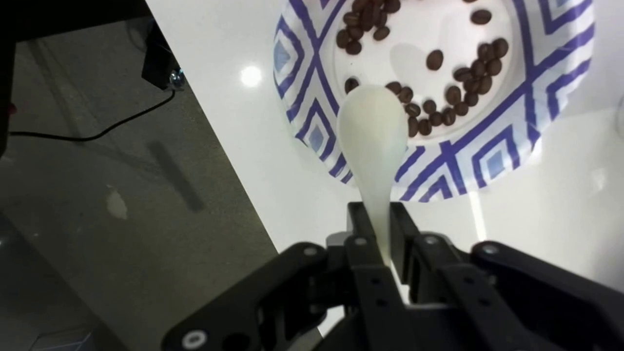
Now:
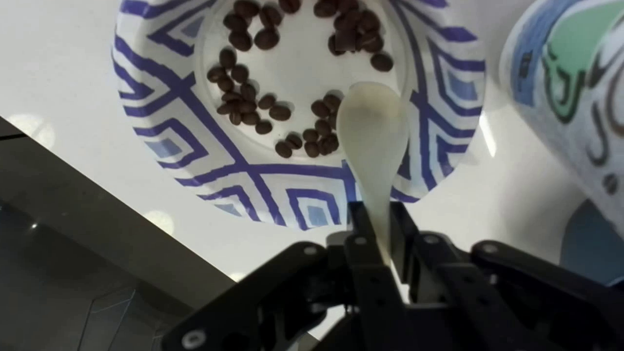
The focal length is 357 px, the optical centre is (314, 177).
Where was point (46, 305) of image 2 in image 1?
out of view
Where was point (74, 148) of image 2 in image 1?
[228, 123]
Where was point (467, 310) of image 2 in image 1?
on the gripper
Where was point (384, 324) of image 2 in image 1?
on the gripper
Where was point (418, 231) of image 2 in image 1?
on the gripper
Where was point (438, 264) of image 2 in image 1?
on the gripper
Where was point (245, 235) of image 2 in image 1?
hidden
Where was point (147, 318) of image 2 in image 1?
out of view
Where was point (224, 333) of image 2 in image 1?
on the gripper
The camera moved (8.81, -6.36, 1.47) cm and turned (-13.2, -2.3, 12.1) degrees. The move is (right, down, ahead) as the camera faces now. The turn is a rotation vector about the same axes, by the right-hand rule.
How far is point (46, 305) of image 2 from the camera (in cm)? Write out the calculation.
Match in image 1: out of view, so can't triangulate
Depth ≈ 198.9 cm
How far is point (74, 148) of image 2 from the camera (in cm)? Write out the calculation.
Match in image 1: (228, 123)
Lens distortion: small
Corrected for the turn = (228, 123) rotated by (13.2, 2.3, -12.1) degrees = (220, 55)
Parallax in x = 220 − 74 = 146 px
Pixels from centre = 220 − 314 = -94 px
Depth = (focal length × move right − pixels from centre × move ahead) ÷ parallax = (357 × 8.81 − (-94) × 1.47) ÷ 146 = (3145.17 − (-138.18)) ÷ 146 = 3283.35 ÷ 146 = 22.5 cm
